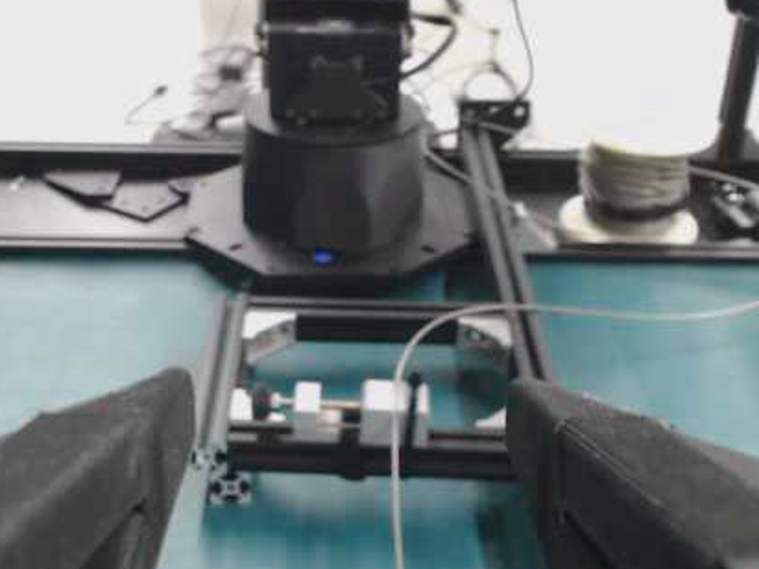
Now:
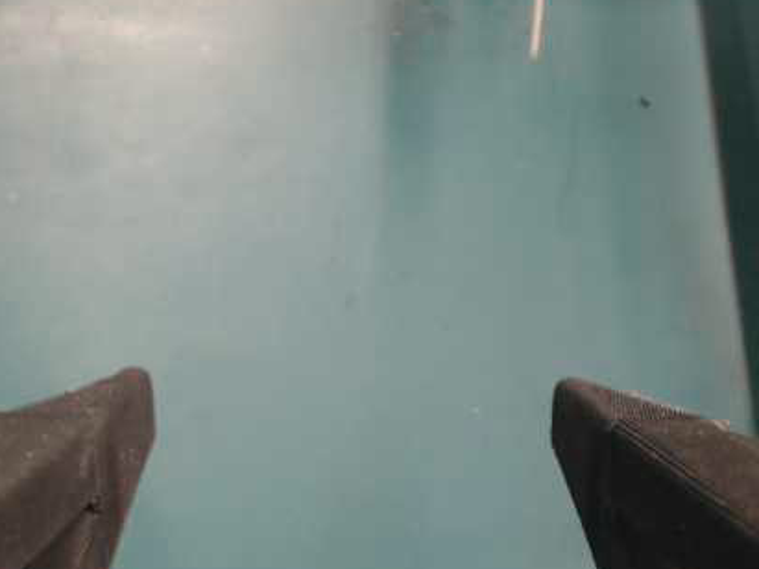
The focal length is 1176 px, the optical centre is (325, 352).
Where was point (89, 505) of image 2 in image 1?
on the gripper
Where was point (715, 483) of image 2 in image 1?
on the gripper
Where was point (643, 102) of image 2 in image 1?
out of view
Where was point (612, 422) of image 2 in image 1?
on the gripper
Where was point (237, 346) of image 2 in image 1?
out of view
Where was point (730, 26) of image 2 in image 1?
out of view
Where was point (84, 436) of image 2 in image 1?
on the gripper
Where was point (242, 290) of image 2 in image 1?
out of view
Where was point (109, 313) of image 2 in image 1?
out of view
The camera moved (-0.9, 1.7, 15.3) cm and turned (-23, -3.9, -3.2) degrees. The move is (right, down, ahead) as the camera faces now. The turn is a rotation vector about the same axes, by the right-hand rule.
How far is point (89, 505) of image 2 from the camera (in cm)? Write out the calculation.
In image 1: it moves with the camera, so can't triangulate
Depth ≈ 14.0 cm
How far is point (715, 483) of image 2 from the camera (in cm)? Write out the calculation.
In image 1: it moves with the camera, so can't triangulate
Depth ≈ 11.1 cm
